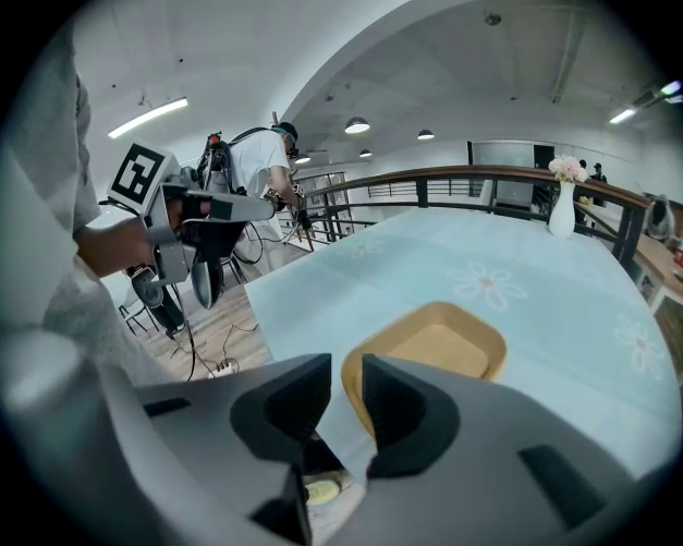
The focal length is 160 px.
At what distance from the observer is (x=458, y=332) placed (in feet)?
0.61

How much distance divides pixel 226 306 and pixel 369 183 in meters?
2.18

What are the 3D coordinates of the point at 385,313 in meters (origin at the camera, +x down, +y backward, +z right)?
(0.068, -0.266, 0.073)

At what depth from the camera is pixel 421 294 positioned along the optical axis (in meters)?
0.28

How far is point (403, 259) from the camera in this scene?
0.41 meters

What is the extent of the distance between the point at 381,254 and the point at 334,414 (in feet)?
1.29

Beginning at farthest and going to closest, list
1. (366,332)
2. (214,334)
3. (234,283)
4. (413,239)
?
(234,283)
(214,334)
(413,239)
(366,332)

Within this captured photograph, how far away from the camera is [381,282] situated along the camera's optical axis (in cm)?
34.2

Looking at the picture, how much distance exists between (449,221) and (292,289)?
0.66 metres

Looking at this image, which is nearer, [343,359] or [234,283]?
[343,359]

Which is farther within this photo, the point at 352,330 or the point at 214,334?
the point at 214,334

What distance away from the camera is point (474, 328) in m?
0.16

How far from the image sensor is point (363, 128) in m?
2.69

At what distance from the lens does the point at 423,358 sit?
17.4 cm

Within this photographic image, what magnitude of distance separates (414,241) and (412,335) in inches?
14.58

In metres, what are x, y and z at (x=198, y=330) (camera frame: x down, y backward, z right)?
(0.678, -1.540, -1.684)

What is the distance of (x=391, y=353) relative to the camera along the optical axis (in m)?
0.19

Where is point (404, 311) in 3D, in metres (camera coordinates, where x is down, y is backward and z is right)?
(0.063, -0.259, 0.105)

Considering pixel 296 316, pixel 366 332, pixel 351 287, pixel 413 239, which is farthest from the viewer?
pixel 413 239

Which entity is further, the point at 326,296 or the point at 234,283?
the point at 234,283

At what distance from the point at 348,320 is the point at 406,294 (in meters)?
0.12

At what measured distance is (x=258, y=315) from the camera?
13.11 inches

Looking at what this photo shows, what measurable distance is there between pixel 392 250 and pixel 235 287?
8.481 feet
